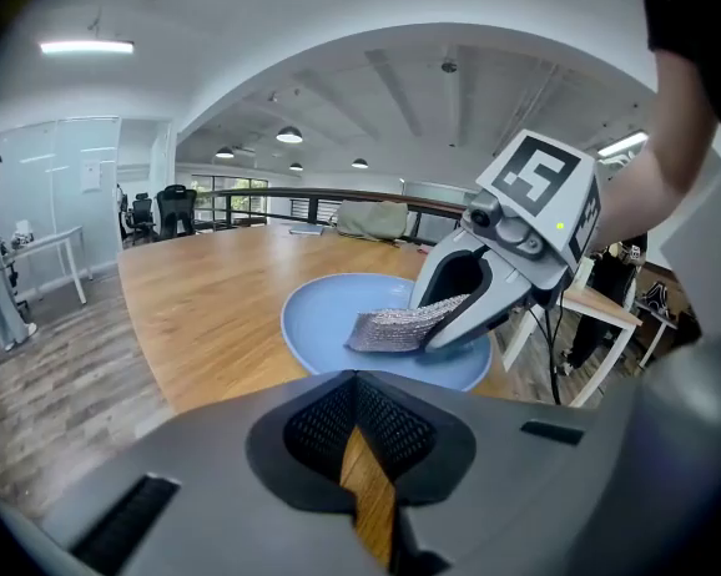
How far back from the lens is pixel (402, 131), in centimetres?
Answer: Around 423.5 centimetres.
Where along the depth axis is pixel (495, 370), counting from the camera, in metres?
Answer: Around 0.187 metres.
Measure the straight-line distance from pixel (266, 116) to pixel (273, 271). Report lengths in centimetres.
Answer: Around 575.5 centimetres.
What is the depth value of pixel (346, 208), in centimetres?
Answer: Around 86.5 centimetres.
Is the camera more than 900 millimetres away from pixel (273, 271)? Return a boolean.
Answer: False
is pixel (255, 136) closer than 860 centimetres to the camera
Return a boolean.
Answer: True
